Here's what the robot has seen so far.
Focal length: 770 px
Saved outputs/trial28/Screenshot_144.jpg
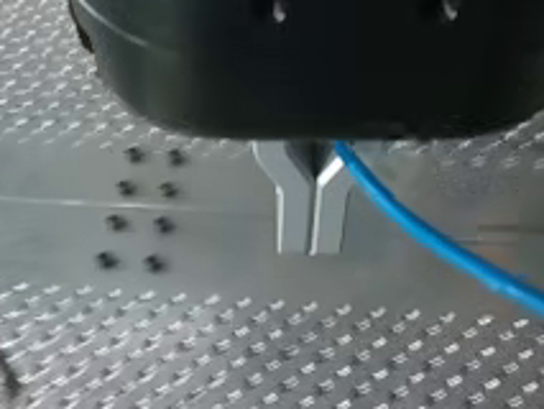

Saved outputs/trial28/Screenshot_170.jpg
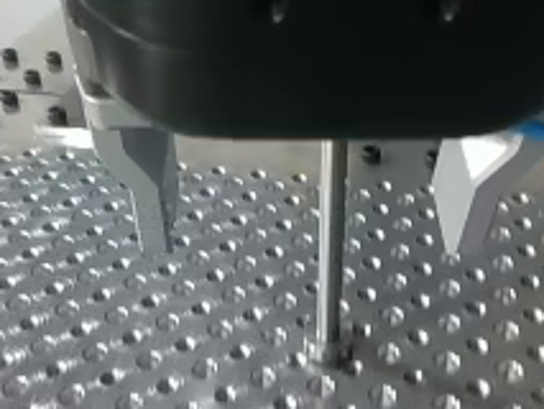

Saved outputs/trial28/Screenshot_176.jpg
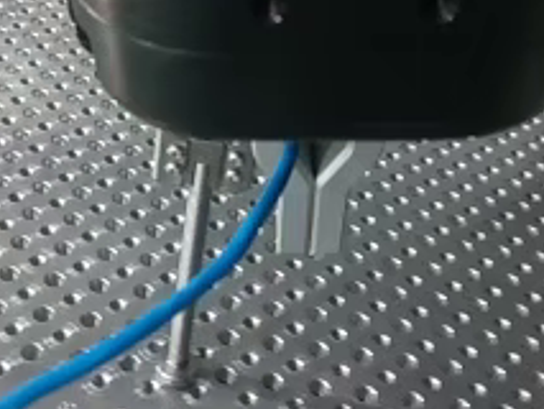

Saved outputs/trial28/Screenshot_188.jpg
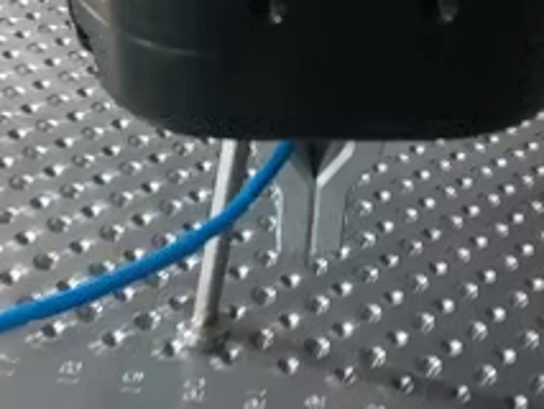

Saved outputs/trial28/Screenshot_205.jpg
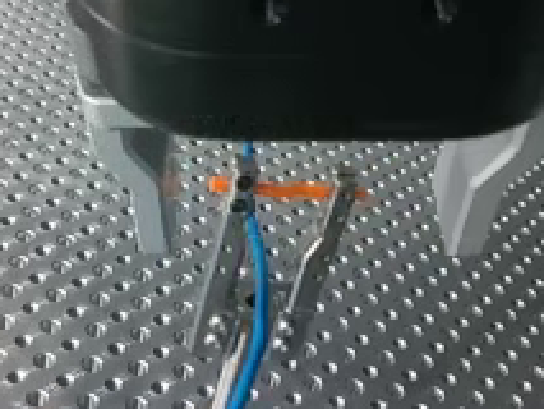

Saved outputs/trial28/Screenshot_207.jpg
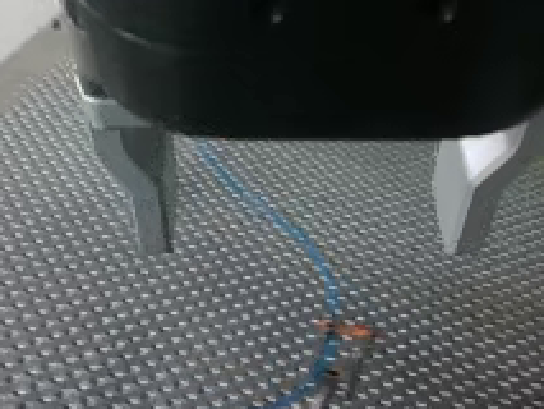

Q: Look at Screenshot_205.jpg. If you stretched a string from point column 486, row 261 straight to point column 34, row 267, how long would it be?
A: 259 mm.
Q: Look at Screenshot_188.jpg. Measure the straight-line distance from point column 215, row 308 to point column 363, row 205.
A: 105 mm.
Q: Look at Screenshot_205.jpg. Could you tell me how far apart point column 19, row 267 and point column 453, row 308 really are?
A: 228 mm.
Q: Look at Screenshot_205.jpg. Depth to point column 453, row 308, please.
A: 423 mm.
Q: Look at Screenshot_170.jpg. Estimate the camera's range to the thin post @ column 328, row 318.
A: 263 mm.
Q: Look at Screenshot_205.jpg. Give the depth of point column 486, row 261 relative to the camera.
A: 464 mm.
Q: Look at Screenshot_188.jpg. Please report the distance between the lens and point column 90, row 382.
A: 244 mm.
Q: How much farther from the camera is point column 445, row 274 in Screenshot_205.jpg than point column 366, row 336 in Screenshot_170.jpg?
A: 171 mm.
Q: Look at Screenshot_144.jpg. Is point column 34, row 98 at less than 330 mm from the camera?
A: No.
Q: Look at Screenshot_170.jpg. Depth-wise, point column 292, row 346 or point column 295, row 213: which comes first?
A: Point column 292, row 346.
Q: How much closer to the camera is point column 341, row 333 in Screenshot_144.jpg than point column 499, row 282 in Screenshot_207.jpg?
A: 340 mm.
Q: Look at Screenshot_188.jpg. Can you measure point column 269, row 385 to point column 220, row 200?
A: 70 mm.
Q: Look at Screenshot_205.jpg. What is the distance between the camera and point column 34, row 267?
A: 375 mm.
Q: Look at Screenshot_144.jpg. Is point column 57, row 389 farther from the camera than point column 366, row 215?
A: No.
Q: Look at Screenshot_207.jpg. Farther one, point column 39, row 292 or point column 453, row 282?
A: Point column 453, row 282.
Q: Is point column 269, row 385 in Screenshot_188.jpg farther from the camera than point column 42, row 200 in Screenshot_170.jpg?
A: No.
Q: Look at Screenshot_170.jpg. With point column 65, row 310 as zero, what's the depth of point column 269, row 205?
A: 56 mm.
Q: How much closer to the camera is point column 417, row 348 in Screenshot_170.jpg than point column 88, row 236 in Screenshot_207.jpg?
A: 449 mm.
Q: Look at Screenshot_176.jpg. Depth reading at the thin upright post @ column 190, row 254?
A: 273 mm.
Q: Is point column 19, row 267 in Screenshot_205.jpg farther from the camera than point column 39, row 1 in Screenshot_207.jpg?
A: No.
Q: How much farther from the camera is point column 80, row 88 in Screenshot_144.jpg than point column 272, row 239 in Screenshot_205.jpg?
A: 154 mm.
